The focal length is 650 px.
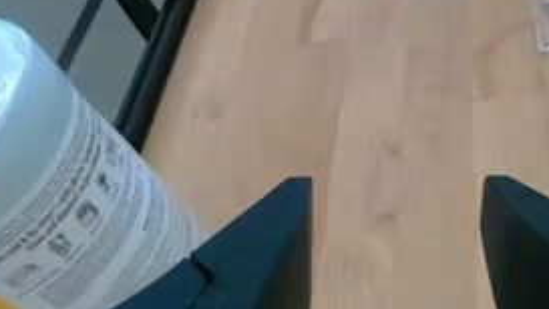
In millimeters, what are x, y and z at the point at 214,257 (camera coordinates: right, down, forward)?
(-7, 12, 78)

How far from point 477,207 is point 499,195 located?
296mm

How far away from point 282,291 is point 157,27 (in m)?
0.52

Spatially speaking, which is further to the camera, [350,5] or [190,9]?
[190,9]

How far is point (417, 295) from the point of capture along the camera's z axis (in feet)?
1.20

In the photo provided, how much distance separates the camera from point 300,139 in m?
0.46

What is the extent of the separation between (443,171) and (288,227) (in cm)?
33.1

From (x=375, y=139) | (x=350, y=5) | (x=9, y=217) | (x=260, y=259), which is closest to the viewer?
(x=260, y=259)

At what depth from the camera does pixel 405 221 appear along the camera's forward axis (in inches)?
15.47

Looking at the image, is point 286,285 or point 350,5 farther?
point 350,5

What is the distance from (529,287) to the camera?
0.280ft

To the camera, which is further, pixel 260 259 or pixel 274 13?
pixel 274 13

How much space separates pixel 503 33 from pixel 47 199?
32.6 centimetres

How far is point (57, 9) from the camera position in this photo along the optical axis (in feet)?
7.79

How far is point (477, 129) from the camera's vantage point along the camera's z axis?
0.41m

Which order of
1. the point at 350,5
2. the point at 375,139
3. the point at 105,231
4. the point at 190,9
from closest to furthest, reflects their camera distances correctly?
the point at 105,231 < the point at 375,139 < the point at 350,5 < the point at 190,9

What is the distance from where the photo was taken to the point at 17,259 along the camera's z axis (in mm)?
262

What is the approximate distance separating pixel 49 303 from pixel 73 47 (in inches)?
80.22

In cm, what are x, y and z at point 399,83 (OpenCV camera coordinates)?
(8.9, -5.1, 45.4)

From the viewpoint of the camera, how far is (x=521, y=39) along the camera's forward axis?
43.4 centimetres

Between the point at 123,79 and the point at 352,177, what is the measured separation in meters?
1.66

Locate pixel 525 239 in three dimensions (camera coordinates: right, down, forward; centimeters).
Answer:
(3.4, 1.1, 8.6)

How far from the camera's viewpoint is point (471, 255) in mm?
364
